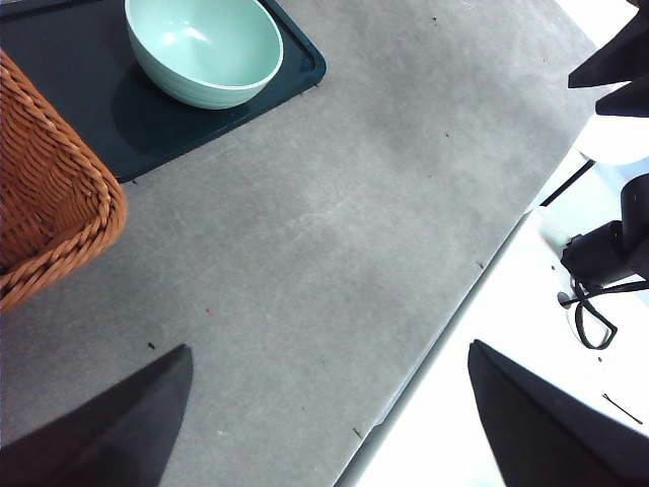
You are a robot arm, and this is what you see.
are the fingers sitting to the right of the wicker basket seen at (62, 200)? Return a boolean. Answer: true
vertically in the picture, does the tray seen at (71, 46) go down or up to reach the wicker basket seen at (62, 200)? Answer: down
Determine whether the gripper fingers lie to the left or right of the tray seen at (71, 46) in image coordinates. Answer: right
